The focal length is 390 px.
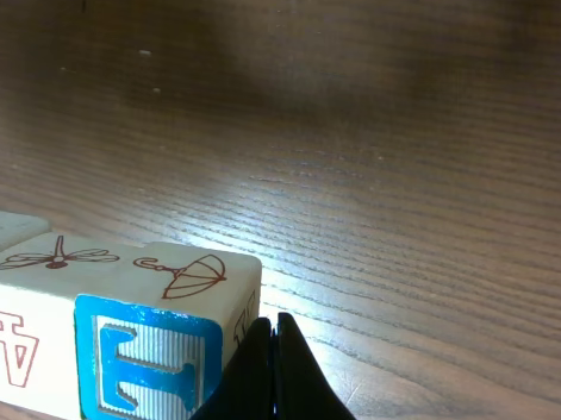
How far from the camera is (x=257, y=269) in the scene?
3.65 inches

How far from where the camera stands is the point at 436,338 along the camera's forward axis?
179 mm

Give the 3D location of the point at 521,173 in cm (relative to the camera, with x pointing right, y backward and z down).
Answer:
(9.8, -16.2, -1.5)

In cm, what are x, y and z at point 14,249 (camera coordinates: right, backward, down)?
(-6.4, -8.9, 0.9)

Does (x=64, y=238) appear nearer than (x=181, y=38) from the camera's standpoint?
Yes

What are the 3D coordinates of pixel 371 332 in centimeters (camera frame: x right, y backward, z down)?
(4.2, -18.2, 5.7)

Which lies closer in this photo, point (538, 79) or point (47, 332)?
point (47, 332)

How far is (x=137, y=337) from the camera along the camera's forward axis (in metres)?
0.071

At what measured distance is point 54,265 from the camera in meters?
0.083

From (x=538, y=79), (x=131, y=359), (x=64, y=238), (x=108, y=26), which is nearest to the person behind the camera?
(x=131, y=359)

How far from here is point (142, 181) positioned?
0.186m

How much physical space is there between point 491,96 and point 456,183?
3.7 cm

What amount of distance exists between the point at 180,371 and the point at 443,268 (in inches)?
5.34

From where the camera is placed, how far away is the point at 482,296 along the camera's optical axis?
0.566 ft

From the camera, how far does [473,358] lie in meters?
0.178

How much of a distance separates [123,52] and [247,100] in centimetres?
6.4

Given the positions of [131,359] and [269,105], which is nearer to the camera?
[131,359]

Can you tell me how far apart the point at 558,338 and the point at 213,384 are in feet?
0.547

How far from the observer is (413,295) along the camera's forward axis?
0.177 meters

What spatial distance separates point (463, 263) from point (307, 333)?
0.077m

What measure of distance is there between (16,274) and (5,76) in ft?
0.524

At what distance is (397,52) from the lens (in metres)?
0.161

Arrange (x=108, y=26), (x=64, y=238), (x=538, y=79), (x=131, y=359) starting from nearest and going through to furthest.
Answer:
(x=131, y=359), (x=64, y=238), (x=538, y=79), (x=108, y=26)
